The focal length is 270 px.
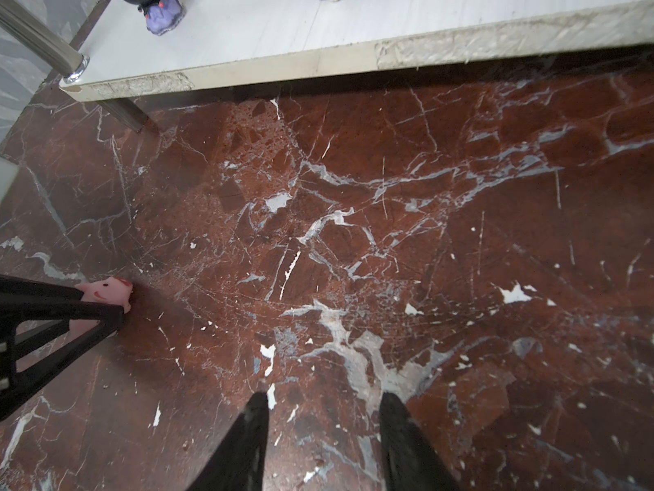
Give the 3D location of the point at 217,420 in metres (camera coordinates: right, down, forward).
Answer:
(-0.067, 0.099, 0.165)

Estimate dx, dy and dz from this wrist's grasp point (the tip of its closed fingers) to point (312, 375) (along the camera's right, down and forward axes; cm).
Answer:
(-0.7, 1.8, 6.2)

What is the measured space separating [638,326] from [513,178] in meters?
0.083

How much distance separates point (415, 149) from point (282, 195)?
0.099 metres

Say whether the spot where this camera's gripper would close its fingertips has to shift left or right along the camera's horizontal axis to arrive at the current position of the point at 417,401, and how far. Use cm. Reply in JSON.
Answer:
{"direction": "right", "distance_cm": 4.6}

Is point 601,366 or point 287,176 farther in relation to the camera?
point 287,176

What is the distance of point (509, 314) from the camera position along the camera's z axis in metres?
0.138

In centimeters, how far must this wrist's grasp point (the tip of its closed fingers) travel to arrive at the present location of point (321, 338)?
6.8

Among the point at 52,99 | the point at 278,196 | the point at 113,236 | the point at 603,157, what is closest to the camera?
the point at 603,157

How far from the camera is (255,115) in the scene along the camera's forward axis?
250 millimetres

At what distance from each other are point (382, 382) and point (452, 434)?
0.037 metres

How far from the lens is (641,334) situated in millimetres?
121

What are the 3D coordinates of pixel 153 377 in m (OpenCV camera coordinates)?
(-0.121, 0.086, 0.190)

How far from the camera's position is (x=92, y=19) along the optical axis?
1.594ft

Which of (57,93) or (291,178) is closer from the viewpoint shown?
(291,178)

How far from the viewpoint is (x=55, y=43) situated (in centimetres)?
23.2

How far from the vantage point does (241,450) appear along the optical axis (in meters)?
0.068

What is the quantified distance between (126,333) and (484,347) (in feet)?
0.808

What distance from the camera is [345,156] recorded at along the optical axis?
0.203 meters

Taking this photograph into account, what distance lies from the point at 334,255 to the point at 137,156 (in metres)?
0.253

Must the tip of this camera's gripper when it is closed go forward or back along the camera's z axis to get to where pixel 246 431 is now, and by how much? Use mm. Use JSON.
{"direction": "back", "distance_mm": 21}

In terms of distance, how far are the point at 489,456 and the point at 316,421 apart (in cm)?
8.1

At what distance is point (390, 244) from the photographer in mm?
169

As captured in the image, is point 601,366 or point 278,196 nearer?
point 601,366

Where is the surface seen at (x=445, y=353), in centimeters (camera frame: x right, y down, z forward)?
(6.0, 5.1, 14.0)

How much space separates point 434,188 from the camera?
173mm

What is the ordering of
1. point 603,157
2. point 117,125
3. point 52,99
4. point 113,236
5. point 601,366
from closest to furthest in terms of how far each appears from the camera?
1. point 601,366
2. point 603,157
3. point 113,236
4. point 117,125
5. point 52,99
